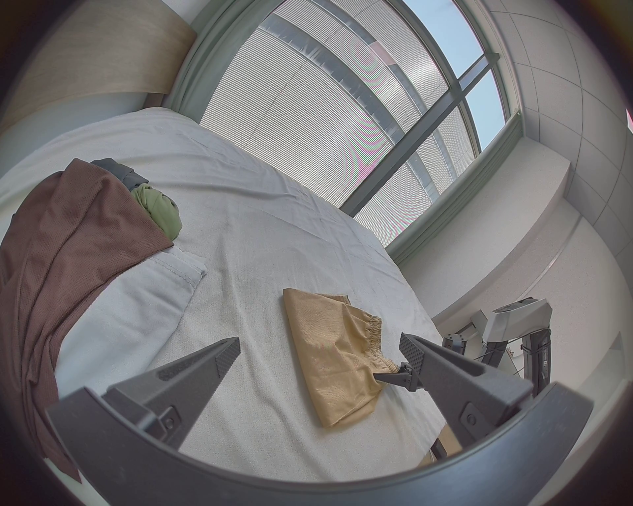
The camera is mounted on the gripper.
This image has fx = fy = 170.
- Measure the straight-line distance from the point at x=172, y=145 to the point at x=176, y=329. Answer in cm. Roughly is fine.
- Approximately 61 centimetres
- Is the point at x=441, y=123 in excess of 80 centimetres from the lens? Answer yes or no.
- Yes
- Between the point at x=306, y=340 and the point at x=471, y=291, how far is it in cm? Roughly is fine.
- Approximately 218 centimetres
- Say which is nearer to the lens: the point at x=176, y=329 or the point at x=252, y=116.
- The point at x=176, y=329
- The point at x=471, y=291 is how far from the camera in cm? Roughly is fine.
- Approximately 150 centimetres
- Report the depth value at the point at x=283, y=261. Answer in cm. Roughly is fine.
- Approximately 42 centimetres
